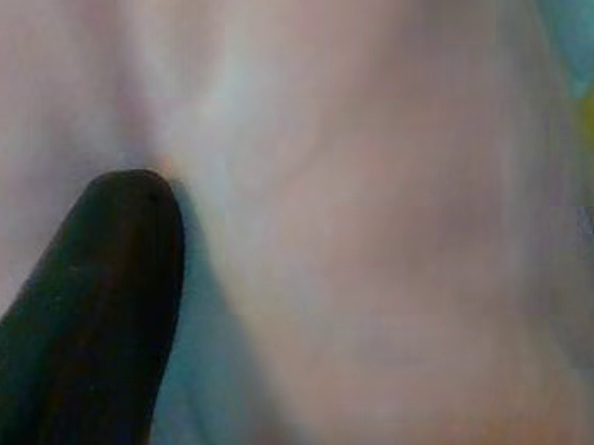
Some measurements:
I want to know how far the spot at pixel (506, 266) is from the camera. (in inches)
I'd estimate 3.0 inches.
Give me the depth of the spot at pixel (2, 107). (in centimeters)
I'd say 10.3 centimeters.
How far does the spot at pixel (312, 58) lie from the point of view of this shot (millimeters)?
Around 80 millimeters.
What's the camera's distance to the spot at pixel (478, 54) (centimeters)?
7.8 centimeters from the camera.
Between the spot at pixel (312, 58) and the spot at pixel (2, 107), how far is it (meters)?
About 0.051 meters.
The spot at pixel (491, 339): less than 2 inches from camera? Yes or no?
no
